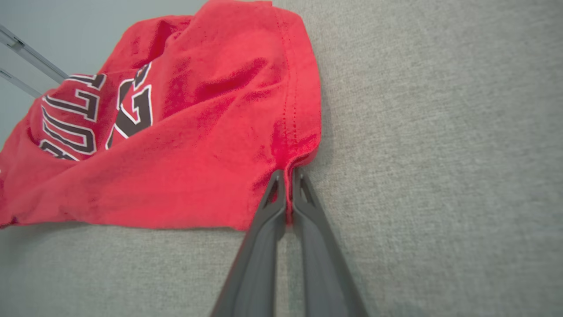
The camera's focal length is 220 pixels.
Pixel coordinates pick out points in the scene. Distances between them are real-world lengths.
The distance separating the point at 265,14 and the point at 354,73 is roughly 2.9 in.
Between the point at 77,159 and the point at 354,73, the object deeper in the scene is the point at 77,159.
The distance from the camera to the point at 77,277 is 6.0 in.
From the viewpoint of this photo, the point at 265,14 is 5.7 in away.
